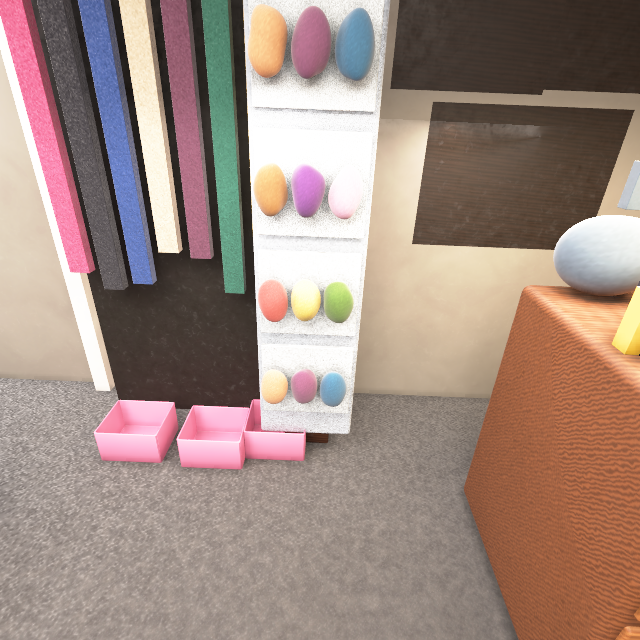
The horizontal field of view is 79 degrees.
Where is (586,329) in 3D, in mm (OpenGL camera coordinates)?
(725, -26, -1054)

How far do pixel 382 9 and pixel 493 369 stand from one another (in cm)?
193.3

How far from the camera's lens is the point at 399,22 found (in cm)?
159.7

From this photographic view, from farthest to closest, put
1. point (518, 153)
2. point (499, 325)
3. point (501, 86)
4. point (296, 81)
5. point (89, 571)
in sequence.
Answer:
point (499, 325) > point (518, 153) > point (501, 86) > point (89, 571) > point (296, 81)

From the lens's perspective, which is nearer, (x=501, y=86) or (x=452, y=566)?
(x=452, y=566)

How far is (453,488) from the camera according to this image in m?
1.84

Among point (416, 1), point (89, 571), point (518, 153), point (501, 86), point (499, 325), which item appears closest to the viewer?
point (89, 571)

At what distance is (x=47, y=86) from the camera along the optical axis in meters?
1.45

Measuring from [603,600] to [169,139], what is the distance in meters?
2.05

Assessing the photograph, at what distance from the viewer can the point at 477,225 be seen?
1.97m

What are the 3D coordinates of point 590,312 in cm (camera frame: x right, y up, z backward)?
(80.5, 2.2, -115.2)

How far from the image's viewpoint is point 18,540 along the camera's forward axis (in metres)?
1.54

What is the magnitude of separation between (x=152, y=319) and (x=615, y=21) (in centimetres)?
244.0

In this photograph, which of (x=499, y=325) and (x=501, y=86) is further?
(x=499, y=325)

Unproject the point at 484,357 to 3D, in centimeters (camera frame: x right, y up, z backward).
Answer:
(98.7, -22.5, -232.3)

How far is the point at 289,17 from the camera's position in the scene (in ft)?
3.77

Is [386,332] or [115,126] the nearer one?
[115,126]

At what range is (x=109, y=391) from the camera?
2386mm

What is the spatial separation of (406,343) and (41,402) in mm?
2175

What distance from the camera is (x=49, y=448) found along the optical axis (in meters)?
1.97

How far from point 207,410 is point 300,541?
80.8cm

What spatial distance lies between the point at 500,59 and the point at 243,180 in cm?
121.0

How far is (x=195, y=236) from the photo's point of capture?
1672 mm
